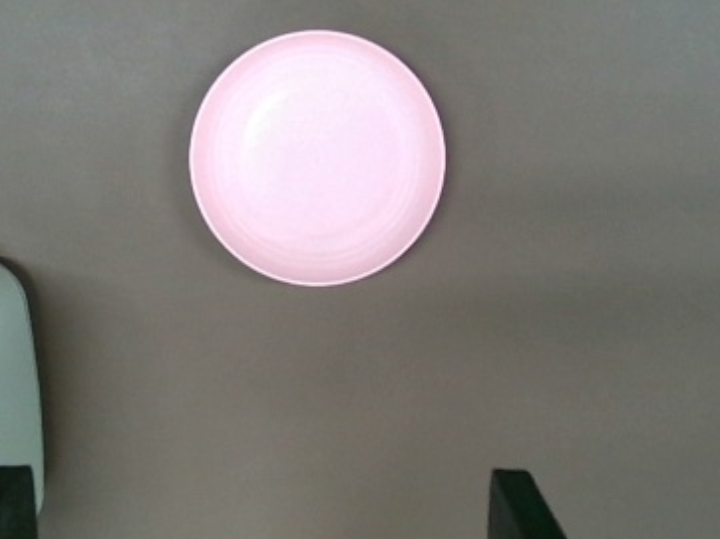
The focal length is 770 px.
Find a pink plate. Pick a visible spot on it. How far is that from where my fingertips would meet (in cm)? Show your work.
Where the fingertips would meet: at (262, 516), depth ≈ 16.4 cm
Pink plate: at (317, 158), depth ≈ 62.2 cm
Forward = object depth - fingertip depth = 62.2 - 16.4 = 45.8 cm
Right of the fingertips ≈ 1.6 cm
Down from the fingertips ≈ -11.6 cm
Distance = sqrt(forward^2 + right^2 + down^2) = sqrt(45.8^2 + 1.6^2 + (-11.6)^2) = 47.3 cm
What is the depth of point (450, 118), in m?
0.619
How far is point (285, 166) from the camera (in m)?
0.624
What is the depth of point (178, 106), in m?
0.624
